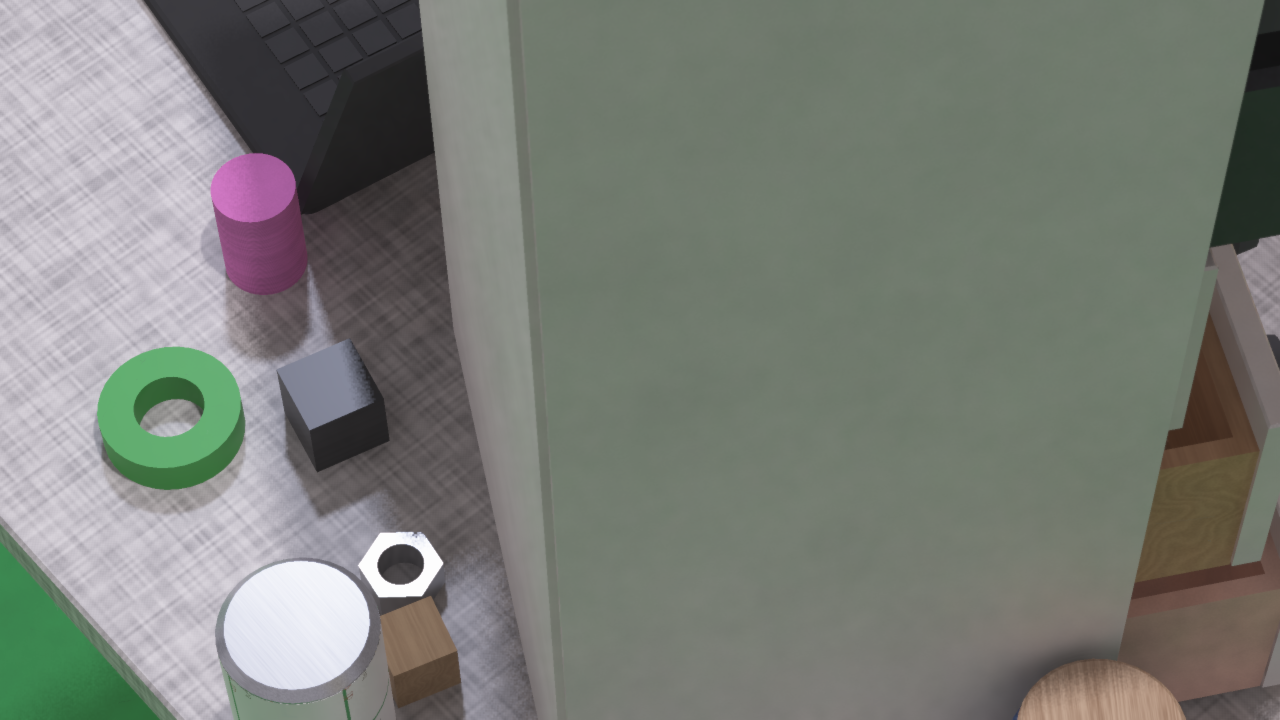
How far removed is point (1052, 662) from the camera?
1.372m

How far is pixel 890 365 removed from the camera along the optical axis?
1.158m

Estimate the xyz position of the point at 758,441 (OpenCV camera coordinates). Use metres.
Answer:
(0.041, 0.028, 1.181)

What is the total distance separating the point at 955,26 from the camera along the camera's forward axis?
1.007 m

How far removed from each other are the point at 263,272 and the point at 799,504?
432 millimetres

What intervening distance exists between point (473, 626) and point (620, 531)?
295 mm

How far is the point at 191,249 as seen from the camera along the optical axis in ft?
5.270

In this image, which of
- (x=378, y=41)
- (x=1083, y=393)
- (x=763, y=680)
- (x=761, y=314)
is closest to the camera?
(x=761, y=314)

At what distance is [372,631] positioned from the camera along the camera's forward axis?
135.7 centimetres

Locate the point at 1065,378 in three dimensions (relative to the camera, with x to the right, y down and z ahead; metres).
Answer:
(0.148, 0.006, 1.189)

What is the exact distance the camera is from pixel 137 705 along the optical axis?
2.173 meters

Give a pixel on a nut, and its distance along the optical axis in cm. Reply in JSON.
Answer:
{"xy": [397, 553], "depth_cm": 150.5}

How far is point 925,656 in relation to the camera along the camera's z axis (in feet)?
4.410

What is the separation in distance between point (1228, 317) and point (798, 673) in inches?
8.51

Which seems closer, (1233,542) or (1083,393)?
(1083,393)

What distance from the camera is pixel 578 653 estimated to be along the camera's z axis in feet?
4.206

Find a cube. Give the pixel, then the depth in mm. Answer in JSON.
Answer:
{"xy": [333, 405], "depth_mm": 1515}

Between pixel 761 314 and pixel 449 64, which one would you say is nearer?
pixel 761 314

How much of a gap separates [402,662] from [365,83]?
24.6 centimetres
